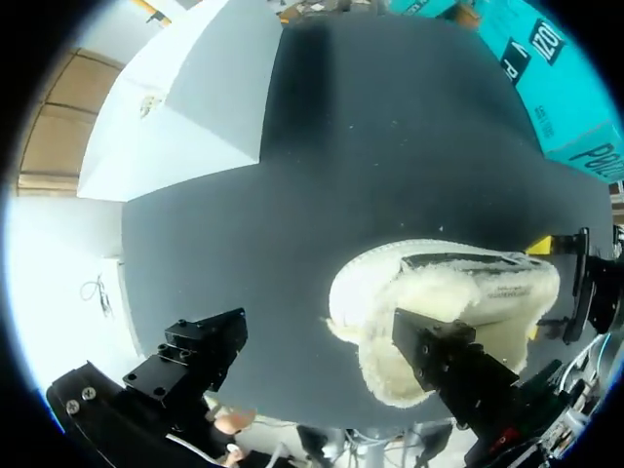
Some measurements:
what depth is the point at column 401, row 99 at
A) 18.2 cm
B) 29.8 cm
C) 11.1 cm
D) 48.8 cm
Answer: A
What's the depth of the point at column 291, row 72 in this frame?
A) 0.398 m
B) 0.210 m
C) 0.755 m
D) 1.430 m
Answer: B
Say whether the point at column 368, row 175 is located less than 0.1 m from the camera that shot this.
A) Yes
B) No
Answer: B
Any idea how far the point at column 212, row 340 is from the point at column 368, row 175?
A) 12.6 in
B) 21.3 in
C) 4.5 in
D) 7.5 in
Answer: D
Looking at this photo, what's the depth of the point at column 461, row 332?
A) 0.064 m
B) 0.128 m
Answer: A
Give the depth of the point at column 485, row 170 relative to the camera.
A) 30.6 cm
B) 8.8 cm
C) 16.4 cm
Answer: C
